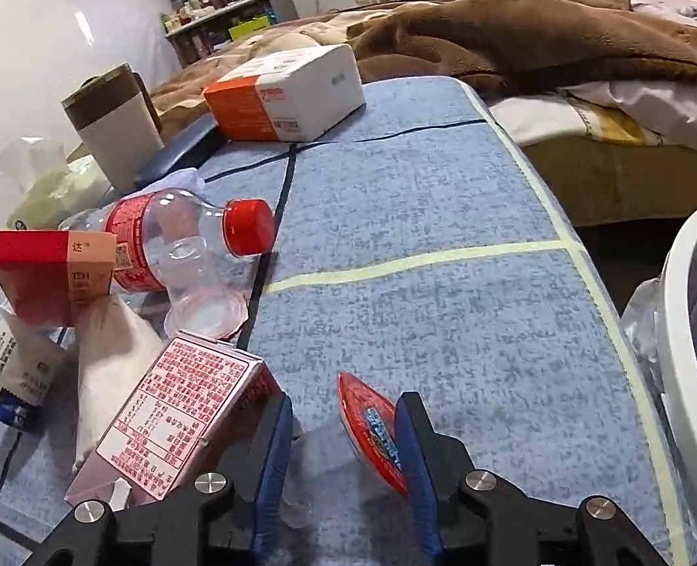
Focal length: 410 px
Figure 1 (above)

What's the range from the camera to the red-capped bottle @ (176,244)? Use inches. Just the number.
7.2
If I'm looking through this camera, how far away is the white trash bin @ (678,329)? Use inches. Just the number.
4.7
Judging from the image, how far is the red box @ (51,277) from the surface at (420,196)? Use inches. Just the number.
7.8
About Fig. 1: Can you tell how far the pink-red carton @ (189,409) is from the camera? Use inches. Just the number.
4.0
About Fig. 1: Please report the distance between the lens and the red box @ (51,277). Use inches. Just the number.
5.7
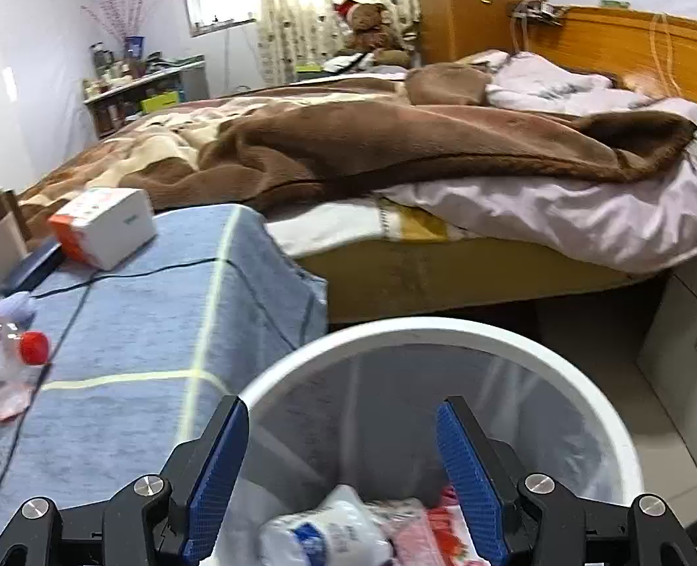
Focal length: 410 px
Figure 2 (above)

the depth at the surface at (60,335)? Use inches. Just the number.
12.7
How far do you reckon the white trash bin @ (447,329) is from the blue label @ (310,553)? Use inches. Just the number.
6.6
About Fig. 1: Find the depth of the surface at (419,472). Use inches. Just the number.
3.2
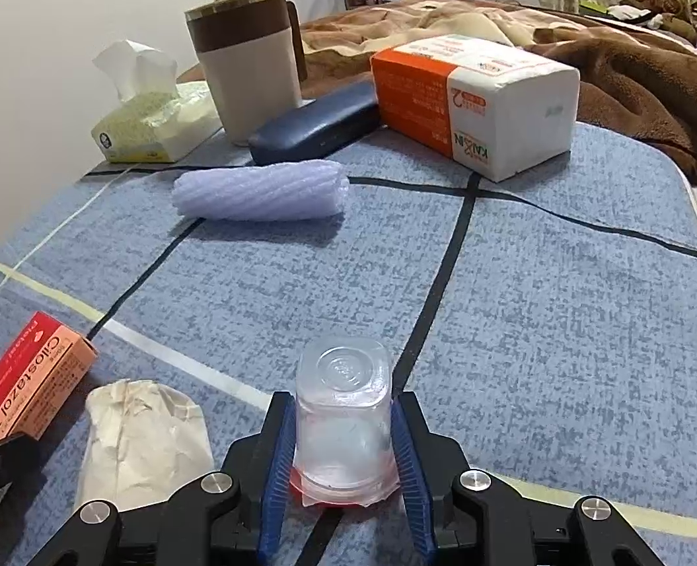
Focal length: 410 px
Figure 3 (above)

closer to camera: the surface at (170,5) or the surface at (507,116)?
surface at (507,116)
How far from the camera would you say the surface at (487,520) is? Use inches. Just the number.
2.5
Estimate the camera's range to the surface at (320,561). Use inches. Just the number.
4.1
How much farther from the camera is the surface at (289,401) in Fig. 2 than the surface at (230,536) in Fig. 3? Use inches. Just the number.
7.7
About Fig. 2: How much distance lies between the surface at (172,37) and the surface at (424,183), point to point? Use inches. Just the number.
100.1
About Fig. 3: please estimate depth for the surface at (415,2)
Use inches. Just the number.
50.8
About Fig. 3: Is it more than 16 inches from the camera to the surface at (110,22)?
Yes
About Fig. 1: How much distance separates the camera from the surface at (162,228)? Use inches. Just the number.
7.8
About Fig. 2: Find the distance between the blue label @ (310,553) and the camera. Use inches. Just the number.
7.6
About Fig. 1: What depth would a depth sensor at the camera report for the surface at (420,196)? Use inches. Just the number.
9.1
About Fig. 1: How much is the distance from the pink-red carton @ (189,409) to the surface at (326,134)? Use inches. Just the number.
11.7
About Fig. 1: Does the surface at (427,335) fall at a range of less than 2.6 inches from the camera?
No
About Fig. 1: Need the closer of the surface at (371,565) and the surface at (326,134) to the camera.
surface at (371,565)
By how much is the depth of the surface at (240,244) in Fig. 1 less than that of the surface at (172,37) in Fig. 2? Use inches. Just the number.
79.2
